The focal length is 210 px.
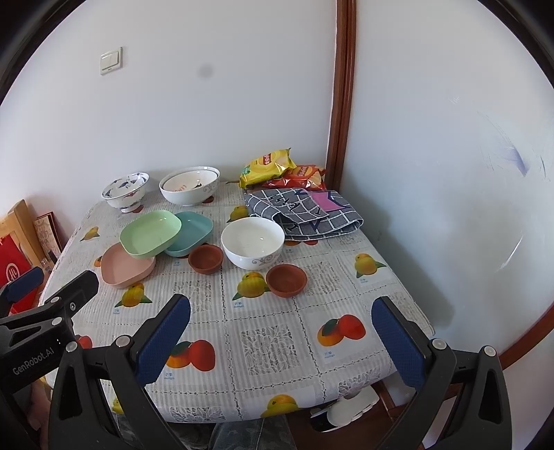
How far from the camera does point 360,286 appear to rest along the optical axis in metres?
0.393

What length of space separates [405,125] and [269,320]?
0.570 meters

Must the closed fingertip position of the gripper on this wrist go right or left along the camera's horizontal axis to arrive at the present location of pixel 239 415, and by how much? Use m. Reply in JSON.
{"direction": "left", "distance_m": 0.058}

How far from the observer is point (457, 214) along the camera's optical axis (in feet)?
1.159

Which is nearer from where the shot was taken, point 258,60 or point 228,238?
point 228,238

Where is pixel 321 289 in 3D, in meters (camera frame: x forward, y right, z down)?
(0.388, 0.074, 0.100)

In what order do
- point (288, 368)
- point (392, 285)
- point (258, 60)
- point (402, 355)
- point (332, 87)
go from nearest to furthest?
point (402, 355)
point (288, 368)
point (392, 285)
point (258, 60)
point (332, 87)

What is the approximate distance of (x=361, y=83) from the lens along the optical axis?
55.0 cm

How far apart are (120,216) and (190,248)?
1.191 feet

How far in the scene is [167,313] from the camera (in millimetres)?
85

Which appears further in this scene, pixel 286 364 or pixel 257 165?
pixel 257 165

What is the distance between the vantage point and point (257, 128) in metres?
0.678

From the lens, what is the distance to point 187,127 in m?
0.607

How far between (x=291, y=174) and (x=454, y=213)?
0.487 meters

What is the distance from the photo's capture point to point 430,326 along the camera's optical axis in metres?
0.315

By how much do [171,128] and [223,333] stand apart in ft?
2.152

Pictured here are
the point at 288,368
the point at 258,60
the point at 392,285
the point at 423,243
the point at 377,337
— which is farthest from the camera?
the point at 258,60

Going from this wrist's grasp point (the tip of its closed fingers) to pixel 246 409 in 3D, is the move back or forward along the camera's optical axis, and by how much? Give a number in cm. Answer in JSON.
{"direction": "forward", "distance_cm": 8.7}

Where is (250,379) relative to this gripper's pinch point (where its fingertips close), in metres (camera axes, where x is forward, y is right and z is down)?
(0.123, -0.046, 0.169)

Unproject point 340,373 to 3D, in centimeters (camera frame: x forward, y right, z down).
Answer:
(26.2, 8.8, 20.5)

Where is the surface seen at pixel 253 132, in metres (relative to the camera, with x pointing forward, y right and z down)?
(0.683, -0.099, -0.365)

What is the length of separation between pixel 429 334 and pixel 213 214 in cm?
58.6

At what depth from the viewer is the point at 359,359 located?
278 mm

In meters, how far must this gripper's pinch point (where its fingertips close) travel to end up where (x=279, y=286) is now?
0.243

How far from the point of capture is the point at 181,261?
0.425 metres

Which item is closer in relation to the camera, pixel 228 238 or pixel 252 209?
pixel 228 238

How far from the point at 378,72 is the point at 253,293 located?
702 millimetres
